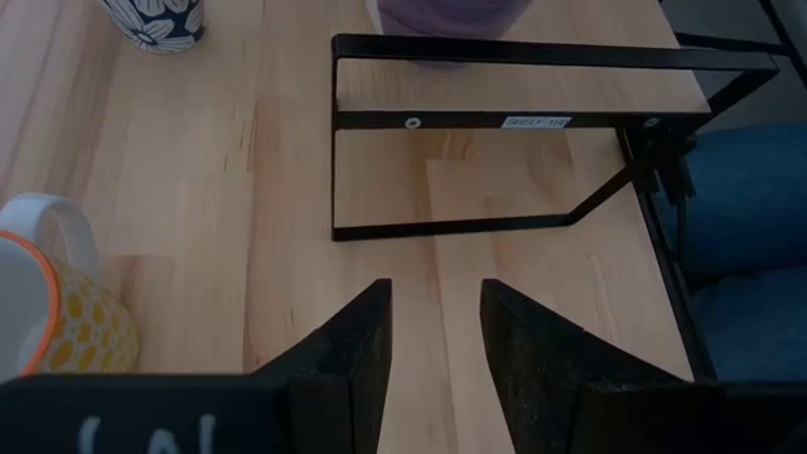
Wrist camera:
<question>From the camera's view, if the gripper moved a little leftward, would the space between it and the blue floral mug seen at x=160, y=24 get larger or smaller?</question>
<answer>Smaller</answer>
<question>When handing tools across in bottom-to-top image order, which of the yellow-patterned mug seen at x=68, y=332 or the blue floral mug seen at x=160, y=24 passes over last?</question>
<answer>The blue floral mug</answer>
